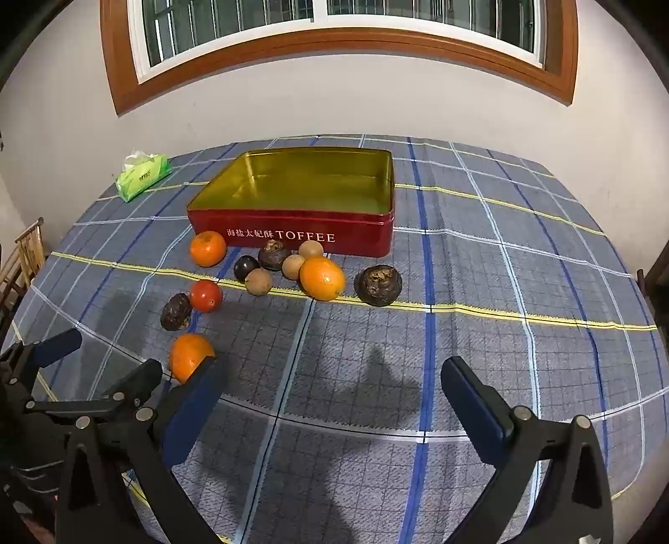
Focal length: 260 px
Measuring how far the green tissue pack is from the shiny dark round fruit near (245, 263), with the tape's end hooked on the green tissue pack, which way does the tape run across the photo: right or left?
right
To grab the dark wrinkled fruit near (377, 286) from the side while staying clear of the green tissue pack, approach from its right or left side, camera's view?
right
If I'm looking into the lens and want the small red fruit near (205, 295) moved next to the dark wrinkled fruit near (377, 286), do I move it to my left or right?
left
If the only one of the dark wrinkled fruit near (377, 286) and the green tissue pack left unmoved is the one nearest the lens, is the dark wrinkled fruit near (377, 286) left unmoved?
yes
